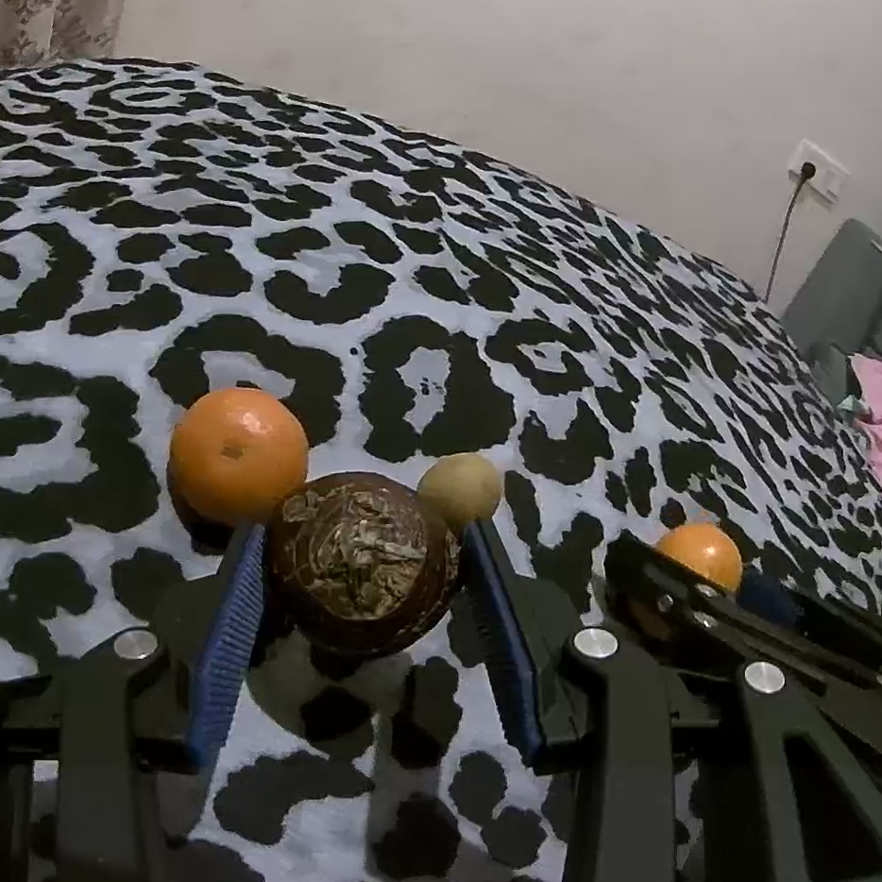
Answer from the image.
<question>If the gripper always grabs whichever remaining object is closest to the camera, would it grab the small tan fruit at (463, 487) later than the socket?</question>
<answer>no</answer>
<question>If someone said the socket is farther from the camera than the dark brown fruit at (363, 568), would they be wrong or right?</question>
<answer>right</answer>
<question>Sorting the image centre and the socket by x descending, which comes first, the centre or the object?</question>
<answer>the object</answer>
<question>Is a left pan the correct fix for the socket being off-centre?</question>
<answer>no</answer>
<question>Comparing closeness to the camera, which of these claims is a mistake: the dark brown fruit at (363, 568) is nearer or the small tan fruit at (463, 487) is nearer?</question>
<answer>the small tan fruit is nearer</answer>
